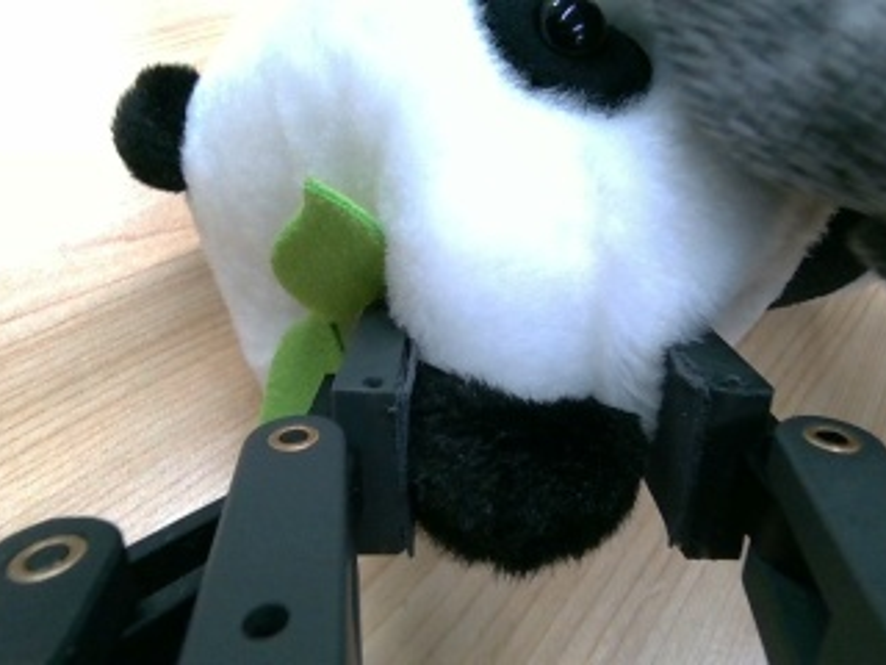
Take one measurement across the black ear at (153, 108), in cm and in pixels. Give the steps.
Real size ≈ 2.5 cm
Edge pixels: (145, 181), (159, 66)
Size in the image = √((159 - 145)² + (181 - 66)²) = 116 px
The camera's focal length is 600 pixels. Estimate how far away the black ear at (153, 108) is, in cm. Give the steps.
Distance = focal length × real size / size in the image = 600 × 2.5 / 116 = 12.9 cm
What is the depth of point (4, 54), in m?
0.19
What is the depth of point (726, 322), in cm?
10.1
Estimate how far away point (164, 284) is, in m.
0.16
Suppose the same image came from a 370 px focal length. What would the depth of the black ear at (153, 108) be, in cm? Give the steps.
Distance = focal length × real size / size in the image = 370 × 2.5 / 116 = 8.0 cm
